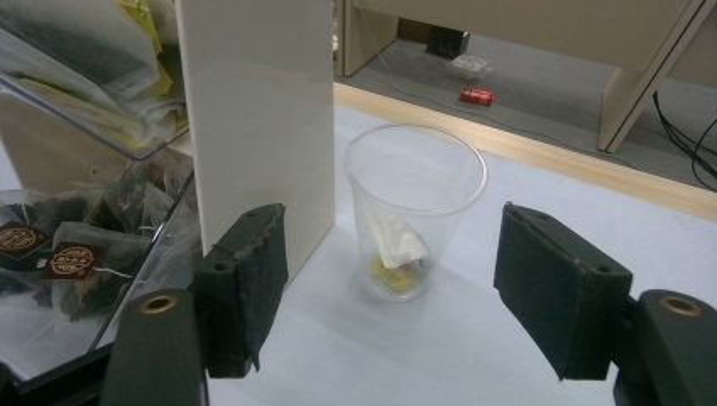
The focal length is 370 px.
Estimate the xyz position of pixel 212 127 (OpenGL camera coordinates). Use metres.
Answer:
(-0.050, 0.026, -0.127)

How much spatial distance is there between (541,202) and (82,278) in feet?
1.011

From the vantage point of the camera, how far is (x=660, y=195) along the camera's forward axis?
0.341 metres

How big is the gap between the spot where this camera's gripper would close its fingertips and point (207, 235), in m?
0.076

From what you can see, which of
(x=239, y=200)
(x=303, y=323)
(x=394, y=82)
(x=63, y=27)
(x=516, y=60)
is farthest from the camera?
(x=516, y=60)

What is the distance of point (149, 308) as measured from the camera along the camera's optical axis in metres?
0.064

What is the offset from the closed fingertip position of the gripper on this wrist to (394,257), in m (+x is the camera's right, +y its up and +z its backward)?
(0.011, -0.024, -0.089)

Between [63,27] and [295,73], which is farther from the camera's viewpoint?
[295,73]

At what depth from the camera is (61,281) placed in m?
0.158

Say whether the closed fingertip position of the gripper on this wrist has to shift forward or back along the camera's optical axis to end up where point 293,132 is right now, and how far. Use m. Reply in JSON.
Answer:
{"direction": "forward", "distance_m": 0.064}

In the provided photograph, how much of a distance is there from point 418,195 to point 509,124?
4.818 ft

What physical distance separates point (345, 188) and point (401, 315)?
11.6cm

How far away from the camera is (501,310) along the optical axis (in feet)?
0.759

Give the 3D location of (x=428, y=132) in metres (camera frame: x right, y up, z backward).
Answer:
(0.039, 0.039, -0.204)

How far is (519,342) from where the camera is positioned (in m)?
0.218

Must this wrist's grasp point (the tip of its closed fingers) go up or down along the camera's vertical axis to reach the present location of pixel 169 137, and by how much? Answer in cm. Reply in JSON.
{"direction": "up", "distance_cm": 2.9}

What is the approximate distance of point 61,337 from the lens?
0.163m

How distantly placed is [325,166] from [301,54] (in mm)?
76

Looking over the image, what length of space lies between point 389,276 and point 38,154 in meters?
0.207

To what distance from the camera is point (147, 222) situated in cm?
19.2

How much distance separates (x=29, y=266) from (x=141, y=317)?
0.493 feet

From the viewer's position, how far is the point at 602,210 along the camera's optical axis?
0.974 feet

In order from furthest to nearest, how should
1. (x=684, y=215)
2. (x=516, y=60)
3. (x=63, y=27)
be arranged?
(x=516, y=60) > (x=684, y=215) > (x=63, y=27)

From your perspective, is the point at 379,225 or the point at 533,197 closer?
the point at 379,225

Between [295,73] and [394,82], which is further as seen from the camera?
[394,82]

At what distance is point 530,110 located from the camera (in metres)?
1.596

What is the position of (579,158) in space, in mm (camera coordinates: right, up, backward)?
(228, 46, -377)
